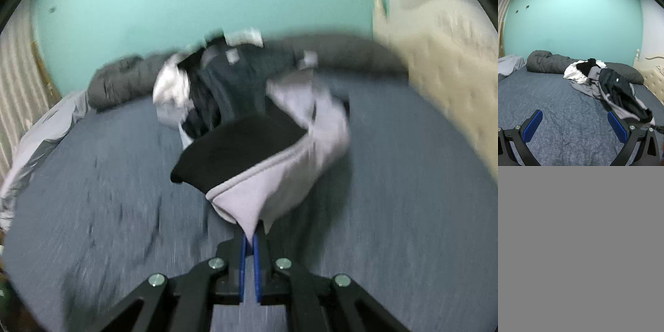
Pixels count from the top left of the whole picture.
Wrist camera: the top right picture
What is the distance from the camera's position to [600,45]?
1156mm

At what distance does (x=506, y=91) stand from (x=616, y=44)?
1584 millimetres

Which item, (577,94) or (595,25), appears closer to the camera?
(577,94)

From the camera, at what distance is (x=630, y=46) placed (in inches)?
44.72

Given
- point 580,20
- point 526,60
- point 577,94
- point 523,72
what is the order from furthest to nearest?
point 526,60 > point 580,20 > point 523,72 > point 577,94

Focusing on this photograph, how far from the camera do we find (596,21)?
3.182 ft

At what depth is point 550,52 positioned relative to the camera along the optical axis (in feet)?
3.774

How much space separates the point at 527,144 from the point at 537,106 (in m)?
0.261

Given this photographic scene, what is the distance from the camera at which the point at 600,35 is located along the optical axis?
3.542ft

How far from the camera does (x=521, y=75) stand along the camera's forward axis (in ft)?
2.399

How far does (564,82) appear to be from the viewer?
762mm

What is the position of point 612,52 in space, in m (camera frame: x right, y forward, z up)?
(0.541, 1.205, 0.527)

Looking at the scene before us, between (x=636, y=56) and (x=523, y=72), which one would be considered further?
(x=636, y=56)

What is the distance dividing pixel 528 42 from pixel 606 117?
1517mm

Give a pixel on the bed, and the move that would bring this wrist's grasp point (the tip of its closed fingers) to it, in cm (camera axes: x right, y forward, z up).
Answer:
(536,97), offset (-31.0, 37.5, -6.0)

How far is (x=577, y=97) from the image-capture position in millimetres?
597

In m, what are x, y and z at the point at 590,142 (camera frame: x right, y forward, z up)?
(0.054, 0.303, -0.287)

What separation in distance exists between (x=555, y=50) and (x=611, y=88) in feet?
3.445
